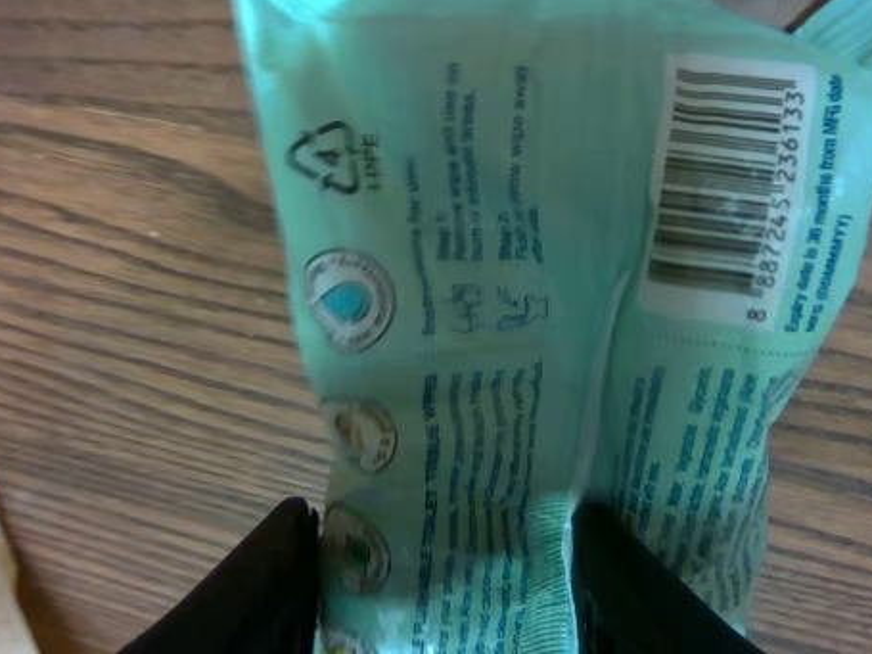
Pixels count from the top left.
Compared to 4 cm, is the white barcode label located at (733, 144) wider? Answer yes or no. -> No
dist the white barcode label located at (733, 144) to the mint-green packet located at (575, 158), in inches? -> About 0.7 in
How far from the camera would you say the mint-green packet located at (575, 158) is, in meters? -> About 0.075 m
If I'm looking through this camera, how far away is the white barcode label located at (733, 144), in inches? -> About 2.8 in
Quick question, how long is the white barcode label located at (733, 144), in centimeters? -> About 3.0 cm
